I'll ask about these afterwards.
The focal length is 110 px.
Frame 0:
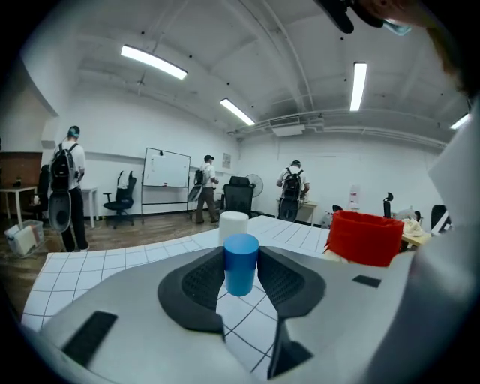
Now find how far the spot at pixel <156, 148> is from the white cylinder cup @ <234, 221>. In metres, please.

Estimated: 3.25 m.

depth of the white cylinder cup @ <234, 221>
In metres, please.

About 0.22 m from the camera.

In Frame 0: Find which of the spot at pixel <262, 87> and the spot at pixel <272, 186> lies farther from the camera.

Looks like the spot at pixel <272, 186>.

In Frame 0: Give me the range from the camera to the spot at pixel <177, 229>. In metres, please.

I'd estimate 2.13 m.

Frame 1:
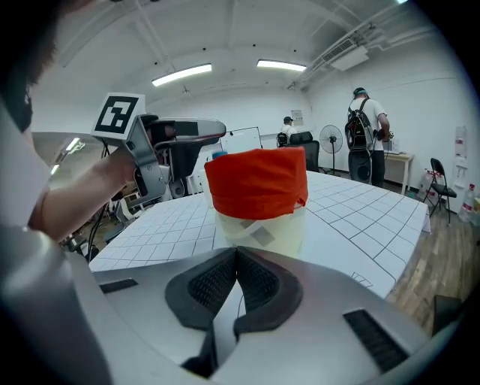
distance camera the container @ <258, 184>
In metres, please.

Close to 0.13 m.

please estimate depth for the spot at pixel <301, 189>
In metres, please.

I'd estimate 0.14 m.

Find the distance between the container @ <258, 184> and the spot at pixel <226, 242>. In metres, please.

It comes to 0.14 m.

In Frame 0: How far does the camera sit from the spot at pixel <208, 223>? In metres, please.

It's about 2.73 m away.

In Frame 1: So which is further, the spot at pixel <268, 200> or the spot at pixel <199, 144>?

Looks like the spot at pixel <199, 144>.

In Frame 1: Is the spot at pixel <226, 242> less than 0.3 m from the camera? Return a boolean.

True

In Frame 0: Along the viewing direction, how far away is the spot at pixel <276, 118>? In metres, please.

It's roughly 2.75 m from the lens.

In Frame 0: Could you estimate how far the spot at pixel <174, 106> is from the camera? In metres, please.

Roughly 2.50 m from the viewpoint.

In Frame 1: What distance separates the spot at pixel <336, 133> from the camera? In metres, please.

Somewhere near 2.36 m.

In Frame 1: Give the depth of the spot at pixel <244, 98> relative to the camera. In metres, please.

The spot at pixel <244, 98> sits about 3.00 m away.

